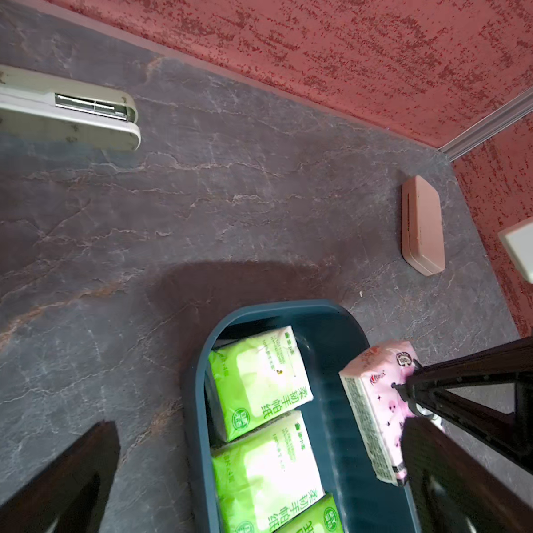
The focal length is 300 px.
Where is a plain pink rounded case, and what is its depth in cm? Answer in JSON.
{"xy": [421, 225], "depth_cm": 47.1}
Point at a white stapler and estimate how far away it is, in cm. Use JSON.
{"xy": [60, 108], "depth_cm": 22.7}
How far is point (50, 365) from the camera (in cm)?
19.7
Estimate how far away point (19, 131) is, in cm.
22.4
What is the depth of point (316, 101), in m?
0.515
